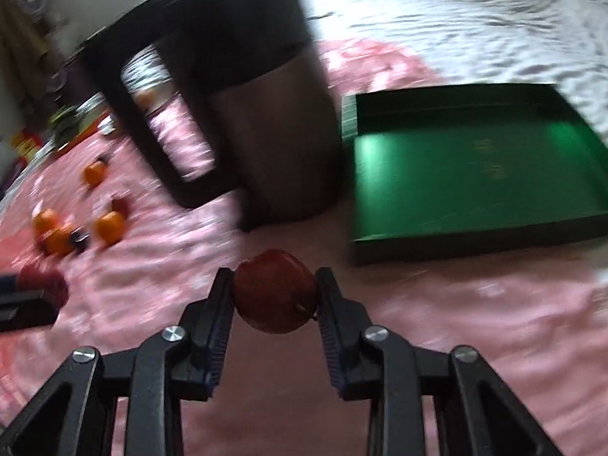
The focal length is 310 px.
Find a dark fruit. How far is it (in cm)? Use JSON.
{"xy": [275, 292], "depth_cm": 9.9}
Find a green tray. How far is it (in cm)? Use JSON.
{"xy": [465, 170], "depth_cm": 25.6}
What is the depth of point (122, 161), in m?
0.445
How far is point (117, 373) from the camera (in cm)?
6.5
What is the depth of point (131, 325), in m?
0.215
